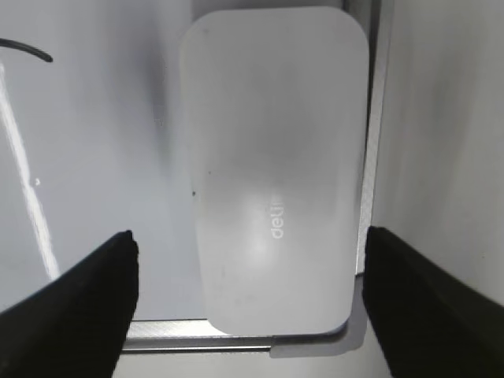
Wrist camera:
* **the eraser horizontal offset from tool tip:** right 1.0 centimetres
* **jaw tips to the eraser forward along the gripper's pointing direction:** 2.3 centimetres
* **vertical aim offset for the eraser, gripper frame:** up 2.1 centimetres
